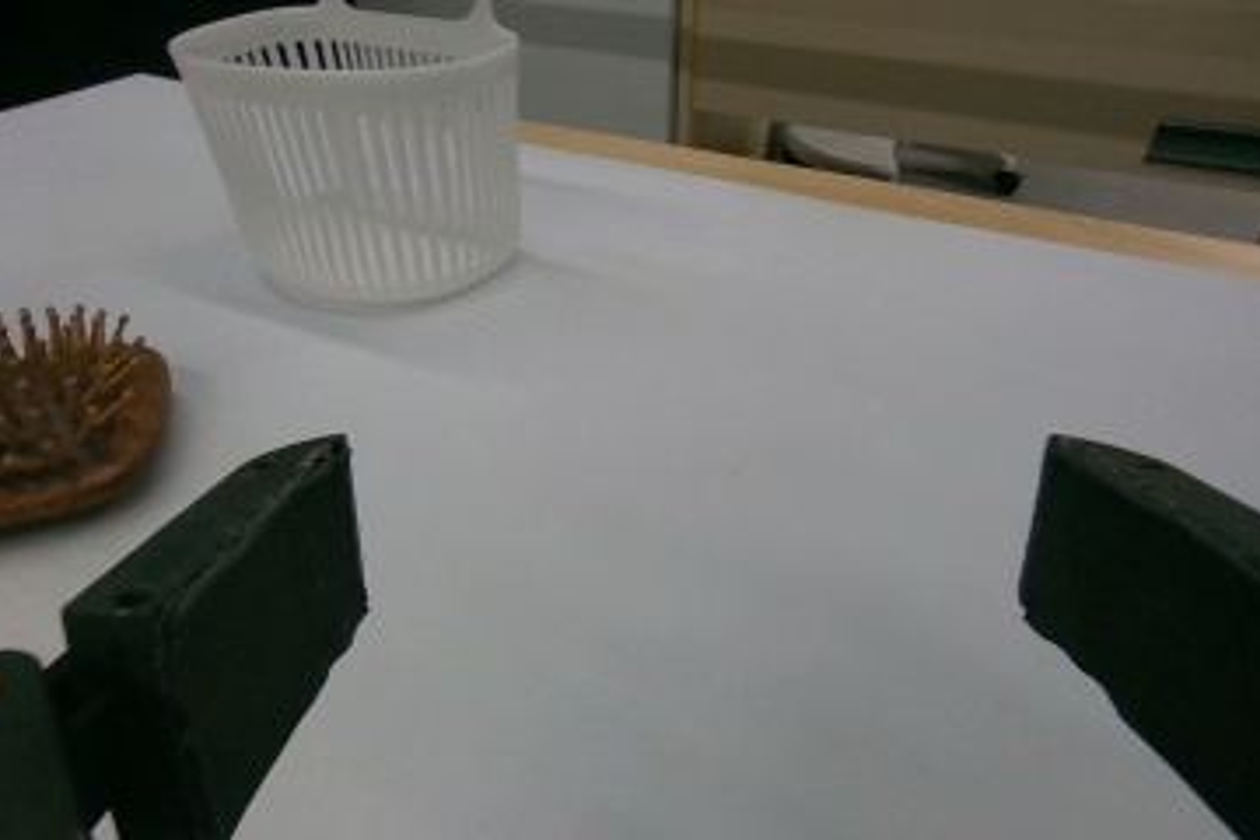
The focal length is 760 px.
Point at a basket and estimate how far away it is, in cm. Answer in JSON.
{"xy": [351, 99], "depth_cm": 26.3}
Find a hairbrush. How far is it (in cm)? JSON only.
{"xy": [22, 428], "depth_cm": 22.3}
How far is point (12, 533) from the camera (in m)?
0.219
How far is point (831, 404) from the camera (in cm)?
26.5
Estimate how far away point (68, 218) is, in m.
0.395
